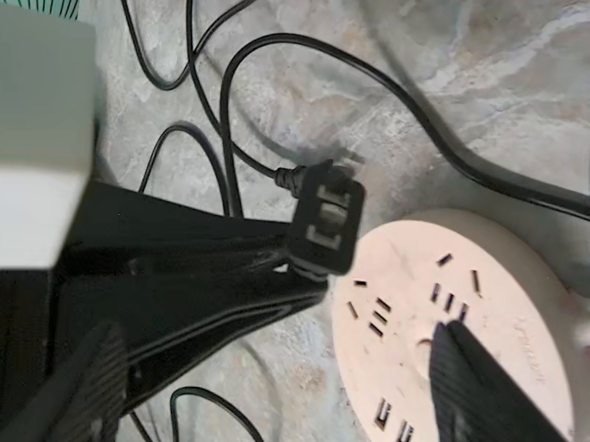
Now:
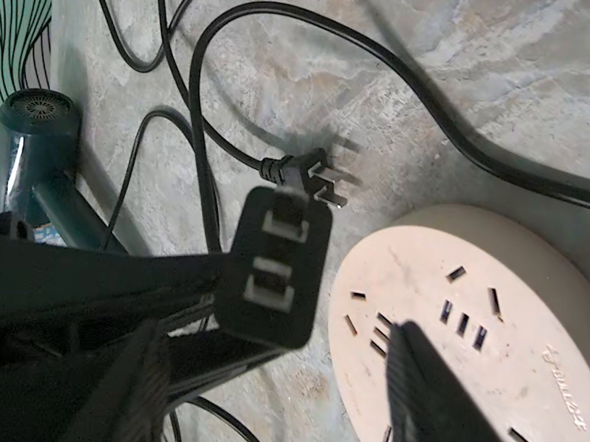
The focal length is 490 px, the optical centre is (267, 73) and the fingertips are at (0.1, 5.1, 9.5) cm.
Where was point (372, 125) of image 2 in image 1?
[377, 140]
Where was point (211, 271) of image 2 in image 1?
[270, 232]
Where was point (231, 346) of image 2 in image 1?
[284, 284]
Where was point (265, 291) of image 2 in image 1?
[321, 235]
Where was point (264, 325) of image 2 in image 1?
[321, 256]
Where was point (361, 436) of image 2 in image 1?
[359, 414]
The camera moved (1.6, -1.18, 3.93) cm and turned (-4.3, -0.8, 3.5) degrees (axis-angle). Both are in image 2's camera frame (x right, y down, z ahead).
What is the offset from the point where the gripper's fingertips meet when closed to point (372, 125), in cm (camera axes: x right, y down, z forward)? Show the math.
Same point in image 1: (377, 140)
Lens distortion: small
Corrected for the turn = (377, 140) rotated by (4.3, 0.8, -3.5) degrees = (386, 96)
Shift in y = 96 - 125 = -29 px
Pixels from centre = 96 - 73 = 23 px
Depth = (focal length * move down - pixels from centre * move ahead) / shift = (490 * (-1.18) - 23 * 3.93) / (-29) = (-578.2 - 90.39) / (-29) = -668.59 / (-29) = 23.1 cm
Right of the camera = (x - centre x) * depth / focal length = (372 - 267) * 23.1 / 490 = 5.0 cm
Down from the camera = (y - centre y) * depth / focal length = (125 - 73) * 23.1 / 490 = 2.5 cm
From the fingertips = (right, down, depth) - fingertips = (5.0, 2.5, 23.1) - (0.1, 5.1, 9.5) = (4.9, -2.6, 13.6) cm
Is that point where the fingertips would close? no
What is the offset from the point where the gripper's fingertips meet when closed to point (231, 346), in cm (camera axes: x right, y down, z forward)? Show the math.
Same point in image 1: (284, 284)
Lens distortion: small
Corrected for the turn = (284, 284) rotated by (4.3, 0.8, -3.5) degrees = (302, 240)
Shift in y = 240 - 346 = -106 px
Pixels from centre = 240 - 73 = 167 px
Depth = (focal length * move down - pixels from centre * move ahead) / shift = (490 * (-1.18) - 167 * 3.93) / (-106) = (-578.2 - 656.31) / (-106) = -1234.51 / (-106) = 11.6 cm
Right of the camera ≈ -0.9 cm
Down from the camera ≈ 6.0 cm
From the fingertips = (right, down, depth) - fingertips = (-0.9, 6.0, 11.6) - (0.1, 5.1, 9.5) = (-1.0, 0.9, 2.1) cm
Is that point where the fingertips would close? no
